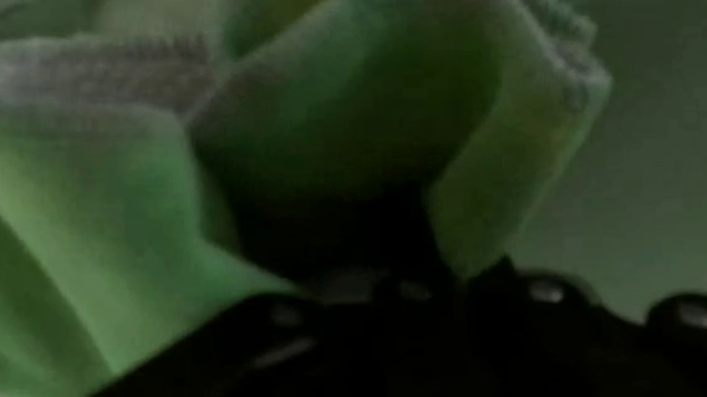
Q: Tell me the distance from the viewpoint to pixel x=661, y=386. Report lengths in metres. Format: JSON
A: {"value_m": 0.104}
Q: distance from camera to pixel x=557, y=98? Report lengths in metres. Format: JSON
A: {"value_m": 0.131}
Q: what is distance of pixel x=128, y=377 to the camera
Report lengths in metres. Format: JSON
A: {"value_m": 0.106}
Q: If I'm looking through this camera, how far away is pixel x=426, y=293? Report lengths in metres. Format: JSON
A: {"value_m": 0.129}
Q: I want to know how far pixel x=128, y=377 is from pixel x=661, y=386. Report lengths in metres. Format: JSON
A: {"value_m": 0.060}
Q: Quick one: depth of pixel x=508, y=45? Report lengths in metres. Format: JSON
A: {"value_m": 0.131}
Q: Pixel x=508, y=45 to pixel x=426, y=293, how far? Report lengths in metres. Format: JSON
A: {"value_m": 0.037}
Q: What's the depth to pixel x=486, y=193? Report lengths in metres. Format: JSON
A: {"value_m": 0.142}
